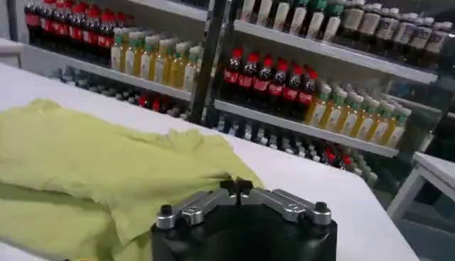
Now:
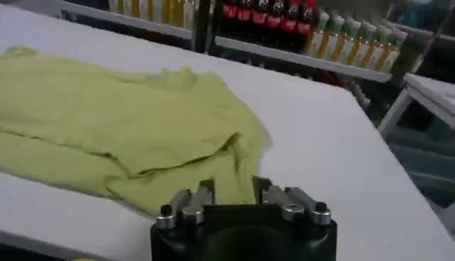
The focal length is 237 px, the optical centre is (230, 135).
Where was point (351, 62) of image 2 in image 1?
[355, 134]
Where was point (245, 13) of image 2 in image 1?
[247, 79]
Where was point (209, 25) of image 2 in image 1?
[209, 89]
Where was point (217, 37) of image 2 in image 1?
[216, 101]
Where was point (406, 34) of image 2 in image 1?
[410, 111]
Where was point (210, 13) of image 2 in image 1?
[211, 76]
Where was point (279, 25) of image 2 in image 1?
[281, 94]
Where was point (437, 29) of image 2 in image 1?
[445, 107]
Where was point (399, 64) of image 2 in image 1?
[406, 140]
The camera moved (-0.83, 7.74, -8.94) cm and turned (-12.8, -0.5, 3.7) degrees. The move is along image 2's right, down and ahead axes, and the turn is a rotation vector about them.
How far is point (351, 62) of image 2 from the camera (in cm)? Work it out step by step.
Match in image 1: (355, 134)
Lens distortion: small
Without the rotation = (355, 134) rotated by (12.8, 0.5, -3.7) degrees = (359, 71)
Parallax in y = 71 - 62 = 9 px, too small to triangulate
Depth by eye ≈ 115.6 cm
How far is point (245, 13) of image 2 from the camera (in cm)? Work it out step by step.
Match in image 1: (247, 79)
Lens distortion: small
Without the rotation = (247, 79) rotated by (12.8, 0.5, -3.7) degrees = (245, 18)
Parallax in y = 18 - 13 = 5 px, too small to triangulate
Depth by eye ≈ 109.2 cm
